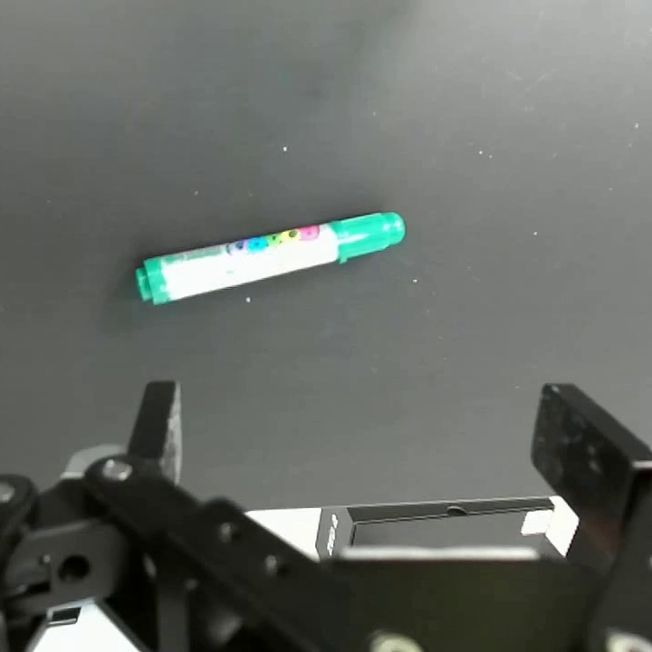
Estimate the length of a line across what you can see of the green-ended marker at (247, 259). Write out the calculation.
Physical size ≈ 12.3 cm
Endpoints: (137, 285), (403, 224)
Size in the image = √((403 − 137)² + (285 − 224)²) = 273 px
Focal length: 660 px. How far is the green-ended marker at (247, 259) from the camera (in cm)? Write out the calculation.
Depth = focal length × physical size / size in the image = 660 × 12.3 / 273 = 29.7 cm
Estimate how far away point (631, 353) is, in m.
0.38
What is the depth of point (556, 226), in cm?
32.8
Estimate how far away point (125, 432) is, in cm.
32.6
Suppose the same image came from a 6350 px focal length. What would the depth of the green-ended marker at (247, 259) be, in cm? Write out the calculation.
Depth = focal length × physical size / size in the image = 6350 × 12.3 / 273 = 286.1 cm
